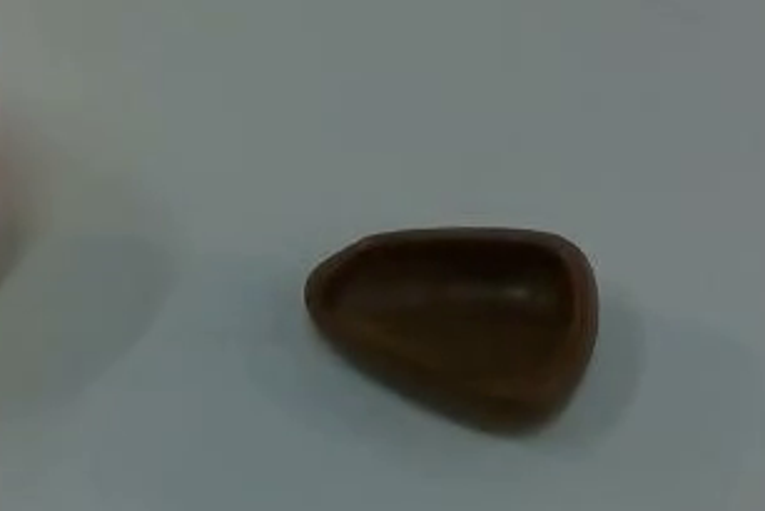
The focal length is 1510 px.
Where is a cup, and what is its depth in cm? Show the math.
Location: (457, 320)
Edge pixels: (317, 330), (596, 330)
Size in pixels = 596 - 317 = 279 px
Actual size ~ 8.8 cm
Distance from the camera = focal length * actual size / size in pixels = 1510 * 8.8 / 279 = 47.6 cm
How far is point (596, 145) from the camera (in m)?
0.565
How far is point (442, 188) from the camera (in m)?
0.553
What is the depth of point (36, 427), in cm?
48.7
